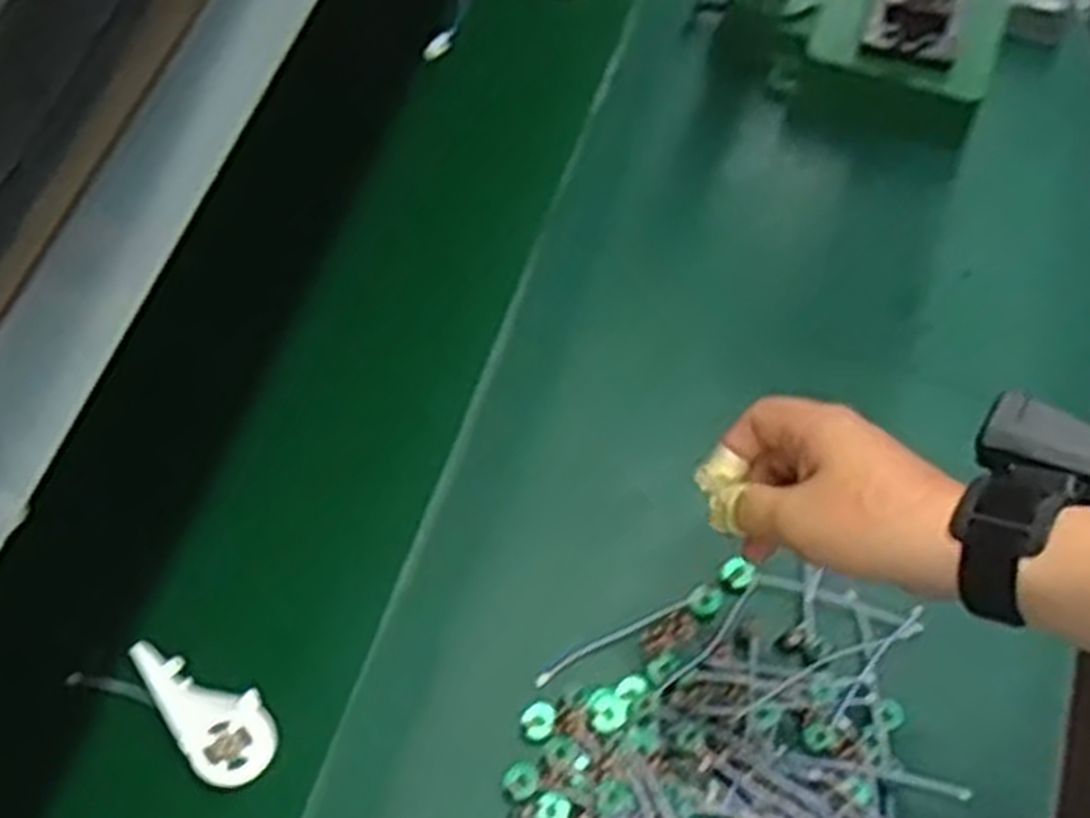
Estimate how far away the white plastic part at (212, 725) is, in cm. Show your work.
Endpoints: (144, 640), (232, 790)
True size ≈ 9.7 cm
Size in the image = √((232 - 144)² + (790 - 640)²) = 174 px
Focal length ≈ 1160 px
Depth = focal length × true size / size in the image = 1160 × 9.7 / 174 = 64.7 cm
